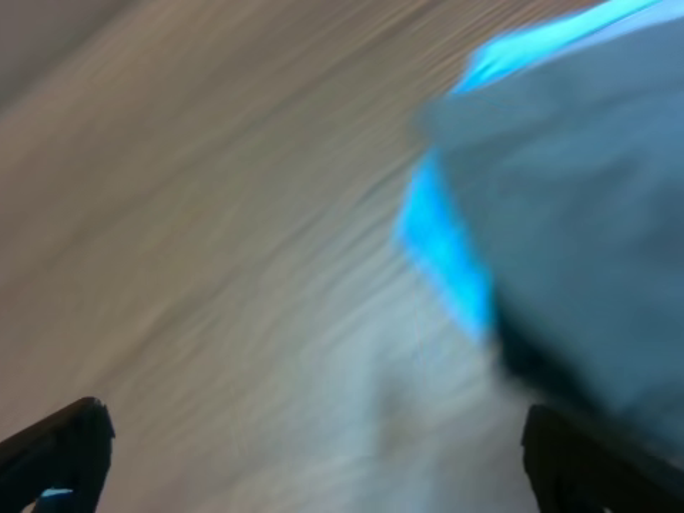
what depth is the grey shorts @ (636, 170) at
Close to 23.7cm.
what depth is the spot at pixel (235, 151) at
Close to 31.4cm.
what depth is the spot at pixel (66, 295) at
Close to 32.5cm.
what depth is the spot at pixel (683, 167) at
Close to 23.2cm.
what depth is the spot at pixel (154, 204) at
Close to 32.2cm.
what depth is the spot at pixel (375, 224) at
Close to 27.6cm.
